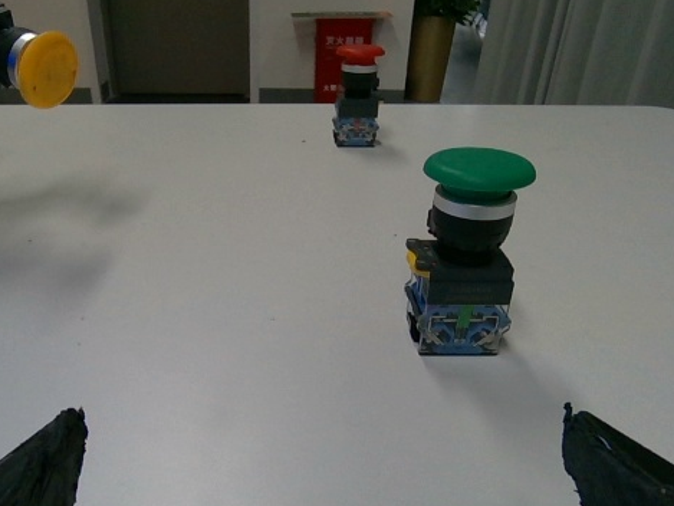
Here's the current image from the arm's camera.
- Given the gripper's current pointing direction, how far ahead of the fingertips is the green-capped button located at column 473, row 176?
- 0.12 meters in the pointing direction.
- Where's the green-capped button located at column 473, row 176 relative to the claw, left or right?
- right
